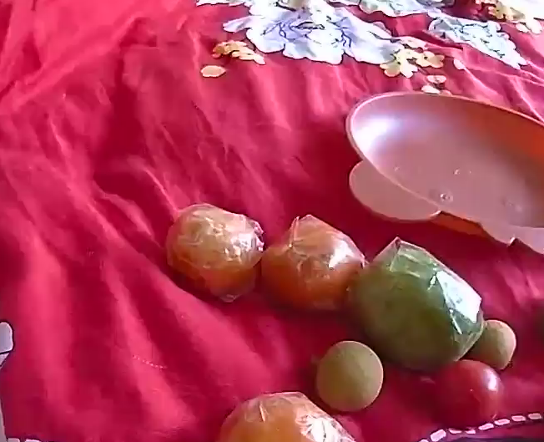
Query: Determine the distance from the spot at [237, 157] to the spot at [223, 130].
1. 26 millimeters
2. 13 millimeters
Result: 1
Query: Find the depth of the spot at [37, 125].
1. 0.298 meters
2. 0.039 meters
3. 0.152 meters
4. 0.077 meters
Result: 1
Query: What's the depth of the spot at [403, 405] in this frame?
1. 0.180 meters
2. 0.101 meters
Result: 1
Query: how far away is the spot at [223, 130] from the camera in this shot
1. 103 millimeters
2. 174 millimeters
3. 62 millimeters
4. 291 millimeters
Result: 4
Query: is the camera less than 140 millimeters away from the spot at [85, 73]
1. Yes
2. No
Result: 2
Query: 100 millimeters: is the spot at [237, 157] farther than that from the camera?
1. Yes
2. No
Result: 1
